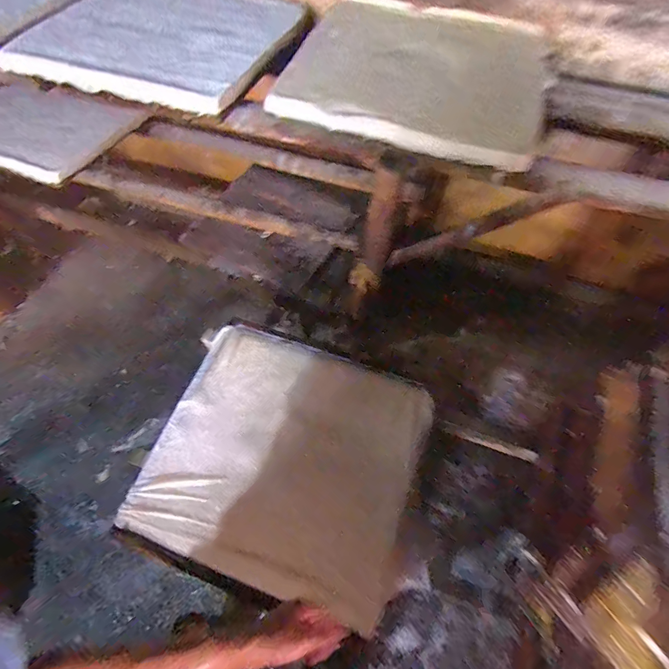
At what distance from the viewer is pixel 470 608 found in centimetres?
107.6

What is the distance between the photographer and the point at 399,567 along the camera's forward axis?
844mm

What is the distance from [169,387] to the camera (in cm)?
134.5

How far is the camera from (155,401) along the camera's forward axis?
4.326 feet

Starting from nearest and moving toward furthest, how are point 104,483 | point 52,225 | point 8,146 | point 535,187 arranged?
point 535,187
point 8,146
point 52,225
point 104,483

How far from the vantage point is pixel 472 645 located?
104.1 centimetres

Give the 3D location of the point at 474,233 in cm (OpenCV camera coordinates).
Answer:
(35.1, -25.4, 93.6)

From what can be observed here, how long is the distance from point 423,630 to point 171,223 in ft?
4.735

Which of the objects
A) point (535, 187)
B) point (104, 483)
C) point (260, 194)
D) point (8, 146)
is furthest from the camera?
point (260, 194)

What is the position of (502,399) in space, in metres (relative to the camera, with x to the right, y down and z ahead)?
(0.606, 0.233, 1.339)

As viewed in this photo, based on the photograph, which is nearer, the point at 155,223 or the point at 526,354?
the point at 155,223

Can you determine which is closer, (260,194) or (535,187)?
(535,187)

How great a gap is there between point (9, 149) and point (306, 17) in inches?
33.35

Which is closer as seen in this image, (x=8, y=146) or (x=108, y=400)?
(x=8, y=146)

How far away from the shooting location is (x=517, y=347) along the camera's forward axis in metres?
1.347

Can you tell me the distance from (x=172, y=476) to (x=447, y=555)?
0.925m

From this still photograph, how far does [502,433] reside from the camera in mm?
1313

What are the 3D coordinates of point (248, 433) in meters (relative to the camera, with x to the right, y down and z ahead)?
(-0.197, 0.226, 0.849)

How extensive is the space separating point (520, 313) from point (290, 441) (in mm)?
1000

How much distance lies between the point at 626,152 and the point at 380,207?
0.595 meters

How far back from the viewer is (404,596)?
1.123 metres

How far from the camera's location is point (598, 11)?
84.7 cm

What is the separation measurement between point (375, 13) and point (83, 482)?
159.1 centimetres
